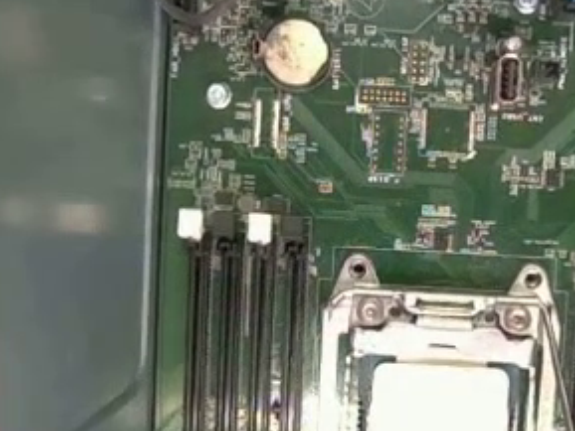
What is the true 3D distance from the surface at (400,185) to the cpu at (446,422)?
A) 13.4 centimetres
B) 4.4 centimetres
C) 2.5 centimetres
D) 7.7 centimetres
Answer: D)
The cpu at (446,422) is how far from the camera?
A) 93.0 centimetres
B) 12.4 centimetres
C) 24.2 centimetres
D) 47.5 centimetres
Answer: C)
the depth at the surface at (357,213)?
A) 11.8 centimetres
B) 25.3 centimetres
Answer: B)
